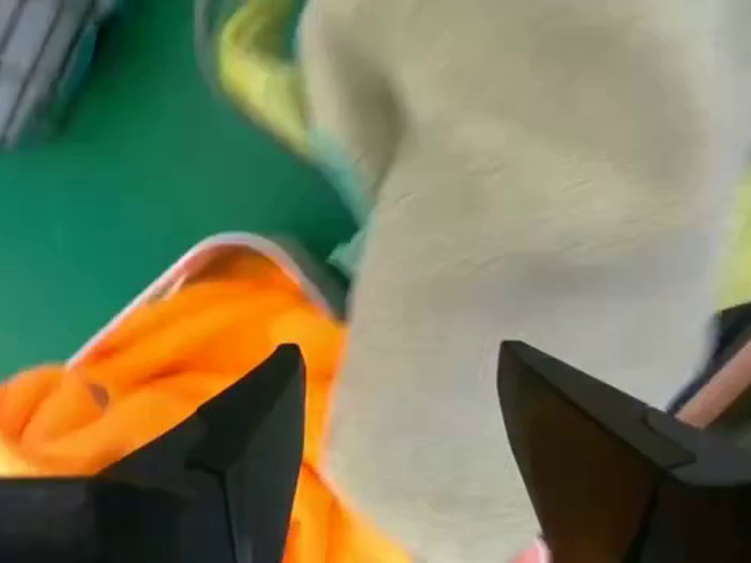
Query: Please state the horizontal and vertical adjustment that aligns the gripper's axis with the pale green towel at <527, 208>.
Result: Right: 4.1 centimeters; up: 2.4 centimeters
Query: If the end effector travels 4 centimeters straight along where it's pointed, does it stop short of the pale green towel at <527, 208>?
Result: Yes
